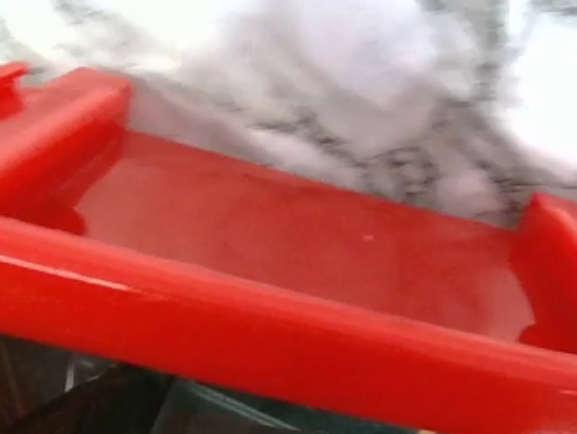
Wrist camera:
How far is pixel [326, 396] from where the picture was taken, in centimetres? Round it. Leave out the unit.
7

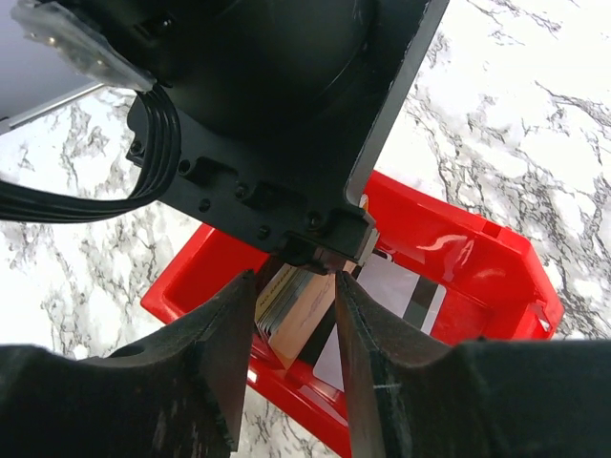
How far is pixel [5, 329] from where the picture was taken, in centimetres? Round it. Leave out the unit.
26

